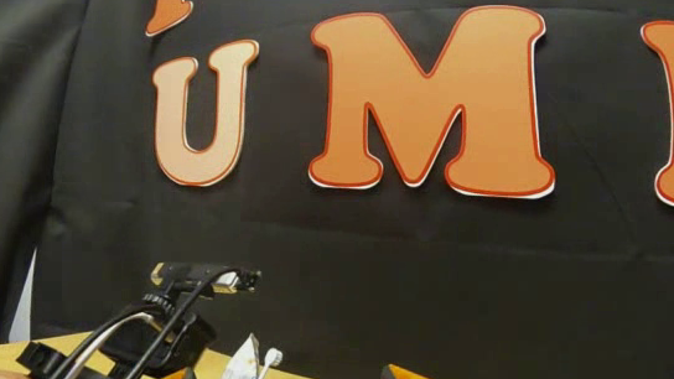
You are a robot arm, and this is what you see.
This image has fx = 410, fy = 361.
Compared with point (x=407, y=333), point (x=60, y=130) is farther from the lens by 27 cm.
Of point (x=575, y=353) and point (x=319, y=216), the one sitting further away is point (x=319, y=216).
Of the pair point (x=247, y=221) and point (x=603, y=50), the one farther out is point (x=247, y=221).
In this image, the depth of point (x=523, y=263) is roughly 48 cm.
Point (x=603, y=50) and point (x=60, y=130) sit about 113 cm from each other.
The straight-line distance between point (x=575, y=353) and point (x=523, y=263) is 18 cm.
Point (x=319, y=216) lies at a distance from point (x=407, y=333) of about 24 cm.
